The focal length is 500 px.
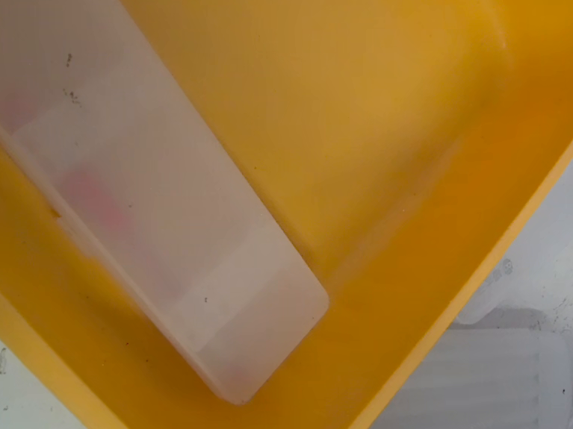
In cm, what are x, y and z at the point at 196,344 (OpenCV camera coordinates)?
(-3.9, 5.4, 22.0)

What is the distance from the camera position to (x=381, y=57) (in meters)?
0.313

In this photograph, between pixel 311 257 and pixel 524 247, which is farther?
pixel 524 247

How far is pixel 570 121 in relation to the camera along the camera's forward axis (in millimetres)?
294

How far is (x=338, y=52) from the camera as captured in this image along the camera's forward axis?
0.296 metres

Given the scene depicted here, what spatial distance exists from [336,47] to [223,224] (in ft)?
0.422

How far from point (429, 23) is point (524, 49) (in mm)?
75

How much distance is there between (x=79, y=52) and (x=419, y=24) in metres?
0.215

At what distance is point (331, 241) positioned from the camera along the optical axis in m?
0.282

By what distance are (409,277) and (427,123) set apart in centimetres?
11.6

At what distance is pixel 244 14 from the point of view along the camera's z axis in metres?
0.271

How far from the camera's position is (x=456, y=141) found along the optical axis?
13.18 inches

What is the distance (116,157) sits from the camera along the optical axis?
21.0 cm

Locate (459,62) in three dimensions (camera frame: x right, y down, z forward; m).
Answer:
(0.119, -0.096, 0.346)

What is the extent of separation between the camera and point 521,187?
26.7cm

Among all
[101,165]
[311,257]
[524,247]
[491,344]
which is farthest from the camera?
[524,247]

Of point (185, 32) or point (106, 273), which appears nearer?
point (106, 273)

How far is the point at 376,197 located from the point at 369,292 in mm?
64

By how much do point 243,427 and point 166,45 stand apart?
0.170 m

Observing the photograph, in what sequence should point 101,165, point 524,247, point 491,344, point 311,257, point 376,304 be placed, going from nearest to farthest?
point 101,165 → point 376,304 → point 311,257 → point 491,344 → point 524,247

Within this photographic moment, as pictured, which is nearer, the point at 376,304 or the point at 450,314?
the point at 450,314

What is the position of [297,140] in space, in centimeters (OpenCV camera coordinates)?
(0.7, -3.7, 27.9)

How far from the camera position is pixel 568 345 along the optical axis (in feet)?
1.252
